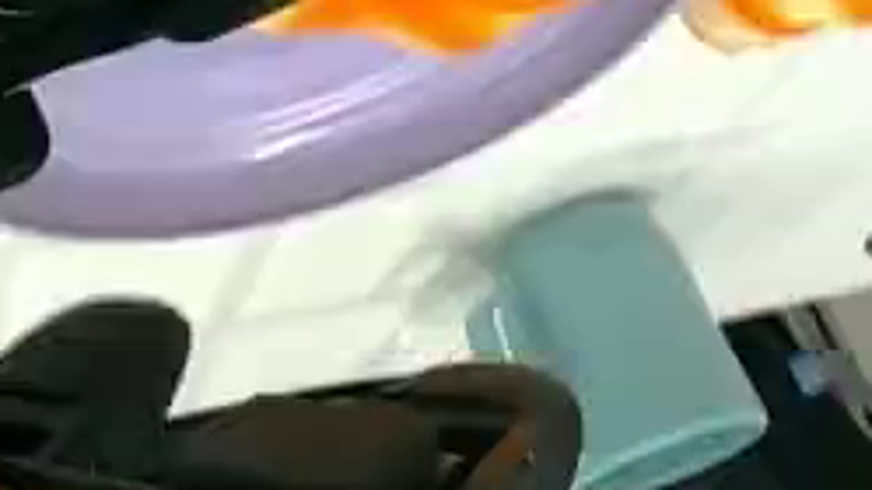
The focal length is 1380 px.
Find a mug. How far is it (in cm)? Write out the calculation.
Position in the image: (597, 306)
Opposite edges: (531, 217), (675, 481)
Span in pixels = sqrt((675 - 531)**2 + (481 - 217)**2) = 301 px
Physical span ~ 11.1 cm
Distance from the camera = focal length * physical span / span in pixels = 1380 * 11.1 / 301 = 50.9 cm
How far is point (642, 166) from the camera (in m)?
0.487
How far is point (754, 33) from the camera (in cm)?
35.8
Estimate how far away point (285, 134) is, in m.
0.363
